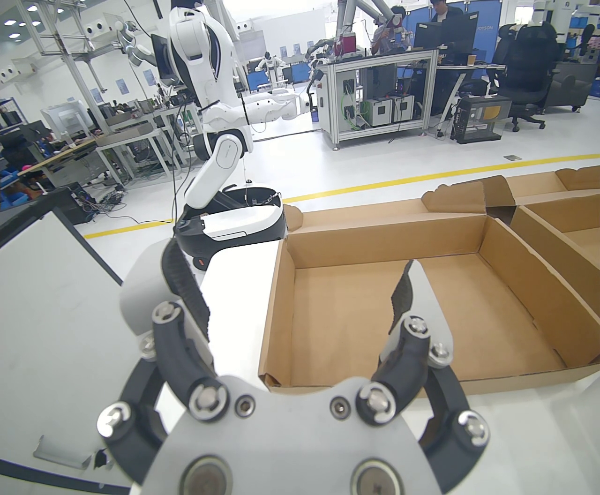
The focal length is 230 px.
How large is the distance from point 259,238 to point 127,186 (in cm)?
314.4

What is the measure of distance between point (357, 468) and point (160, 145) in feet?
13.382

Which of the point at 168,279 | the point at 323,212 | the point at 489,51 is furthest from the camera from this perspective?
the point at 489,51

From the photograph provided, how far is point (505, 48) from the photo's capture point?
85.81 inches

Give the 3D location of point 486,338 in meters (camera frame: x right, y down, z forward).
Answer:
(0.226, 0.102, 0.249)

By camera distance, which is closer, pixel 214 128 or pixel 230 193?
pixel 214 128

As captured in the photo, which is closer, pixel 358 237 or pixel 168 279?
pixel 168 279

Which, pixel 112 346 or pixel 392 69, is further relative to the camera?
pixel 392 69

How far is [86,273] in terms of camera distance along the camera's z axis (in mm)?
437

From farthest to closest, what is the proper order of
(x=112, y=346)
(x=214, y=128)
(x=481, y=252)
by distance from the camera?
(x=214, y=128), (x=112, y=346), (x=481, y=252)

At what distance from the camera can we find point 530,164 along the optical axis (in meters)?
1.901

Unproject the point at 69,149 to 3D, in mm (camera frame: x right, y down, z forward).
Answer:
(-2931, -1323, 2726)

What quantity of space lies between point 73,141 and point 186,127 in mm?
1620

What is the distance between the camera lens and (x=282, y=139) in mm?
3595

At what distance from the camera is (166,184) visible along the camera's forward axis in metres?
3.021

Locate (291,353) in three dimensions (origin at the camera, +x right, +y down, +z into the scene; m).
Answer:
(-0.001, 0.127, 0.275)

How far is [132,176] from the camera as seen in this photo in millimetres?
3491

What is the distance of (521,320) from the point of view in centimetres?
25.3

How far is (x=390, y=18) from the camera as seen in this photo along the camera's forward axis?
7.542 feet

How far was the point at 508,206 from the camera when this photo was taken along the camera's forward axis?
1.128 ft

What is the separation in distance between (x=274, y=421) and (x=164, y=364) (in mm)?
40

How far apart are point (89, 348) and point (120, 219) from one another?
2.720 meters

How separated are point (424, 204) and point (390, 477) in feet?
1.989
